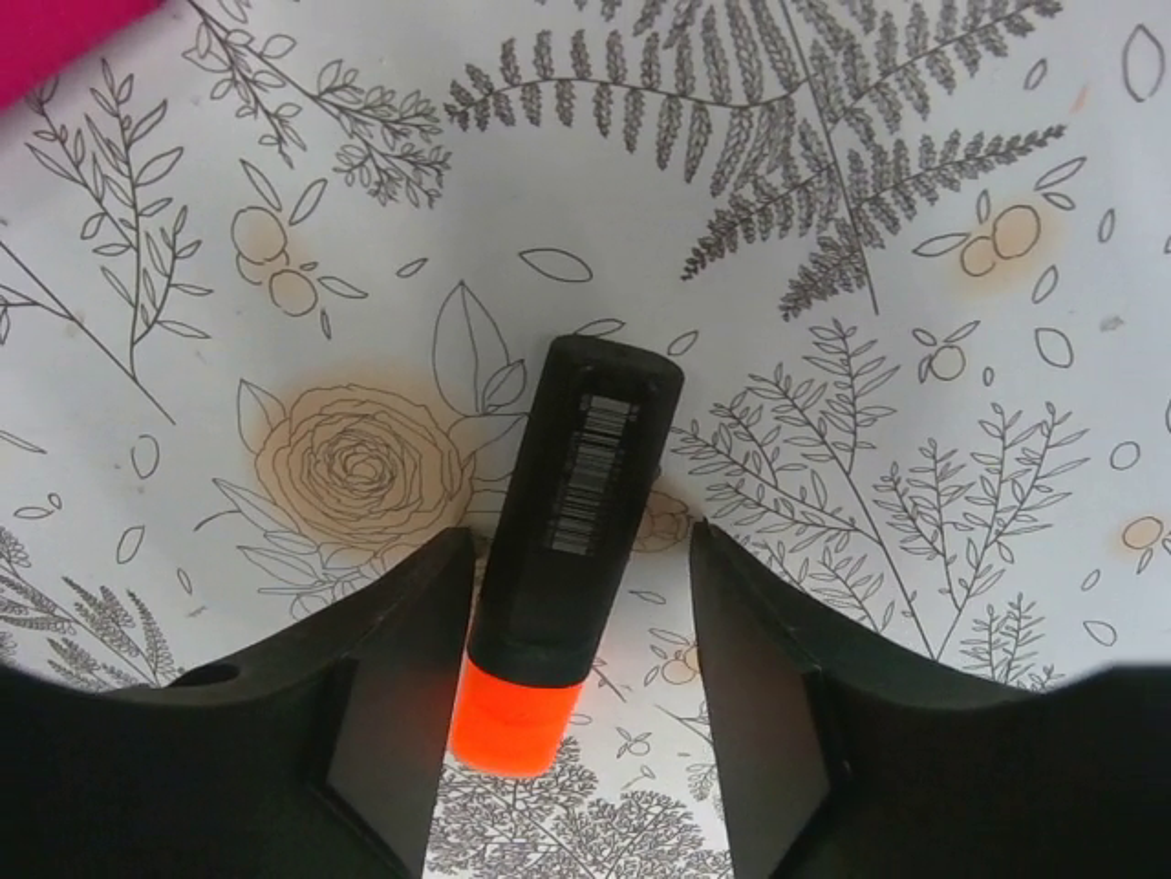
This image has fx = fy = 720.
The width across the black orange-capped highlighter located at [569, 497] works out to 2.6 centimeters.
